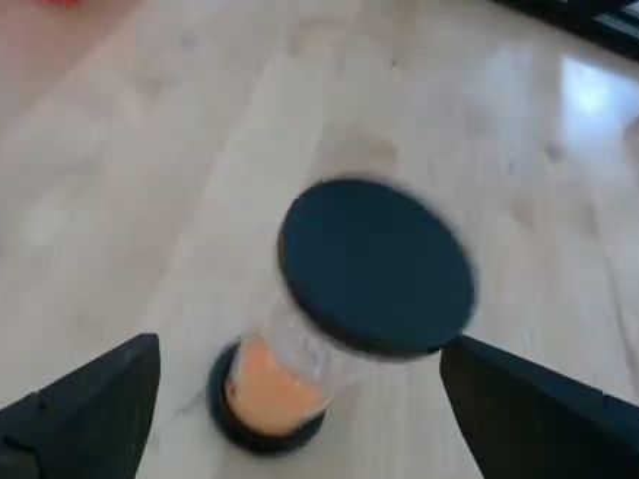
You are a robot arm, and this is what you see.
depth reading for the black round top cap ... 10.0 centimetres
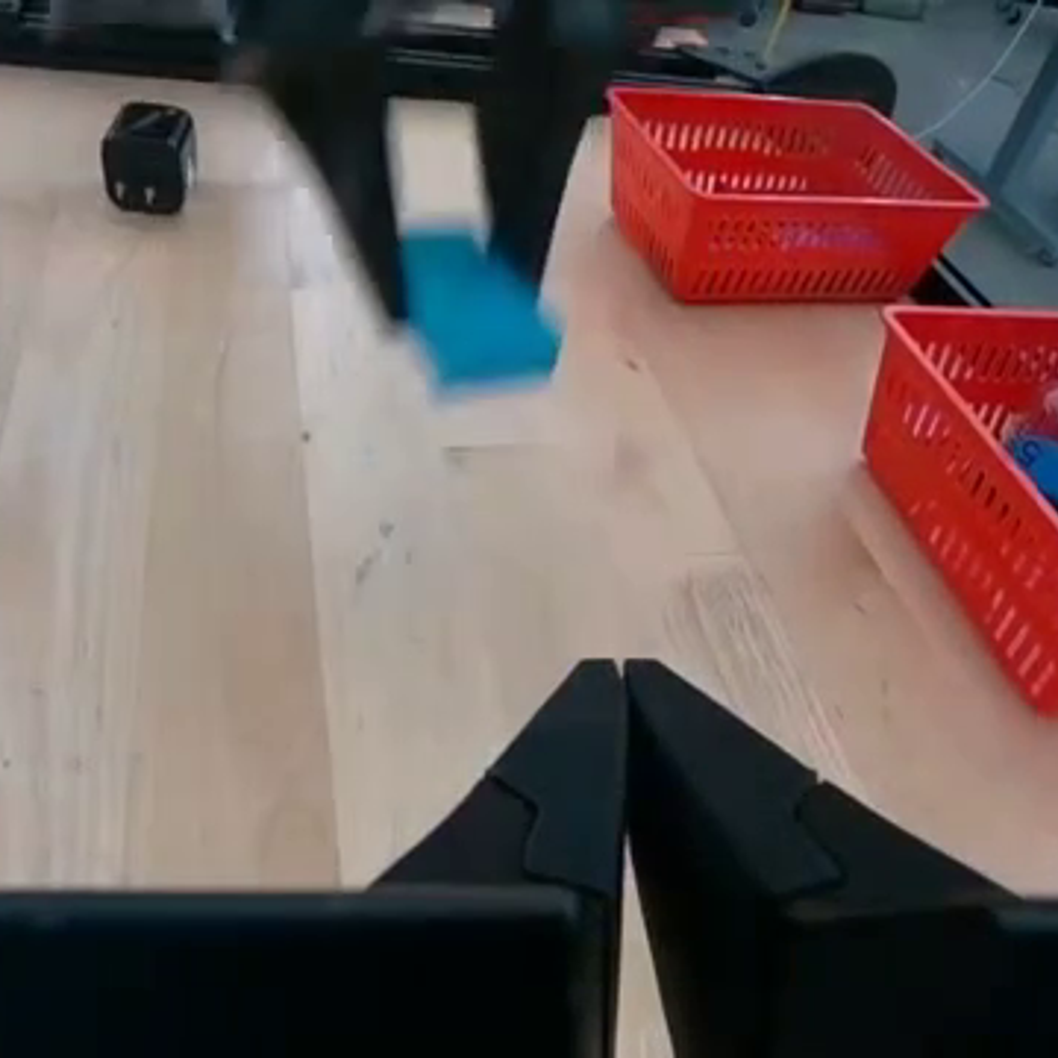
depth reading for the blue block at <483, 327> ... 24.7 centimetres
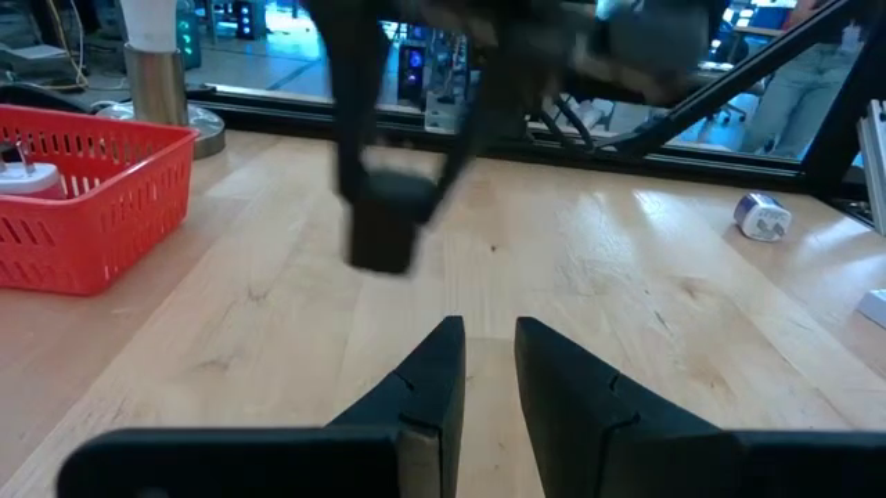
depth reading for the small black charger block ... 17.7 centimetres
